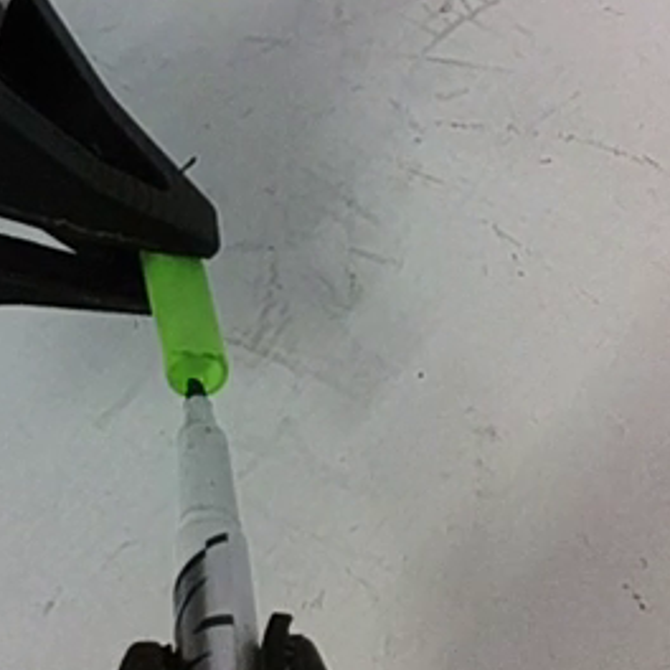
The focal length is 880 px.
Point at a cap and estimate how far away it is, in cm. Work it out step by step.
Pixel: (181, 328)
Endpoints: (157, 330), (217, 317)
Span in the image = √((217 − 157)² + (330 − 317)²) = 61 px
Physical span ≈ 1.1 cm
Distance from the camera = focal length × physical span / span in the image = 880 × 1.1 / 61 = 15.9 cm
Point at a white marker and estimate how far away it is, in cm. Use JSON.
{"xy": [214, 564], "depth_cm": 10.3}
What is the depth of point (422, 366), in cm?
24.2
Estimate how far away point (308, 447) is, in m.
0.241
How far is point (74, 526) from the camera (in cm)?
25.2
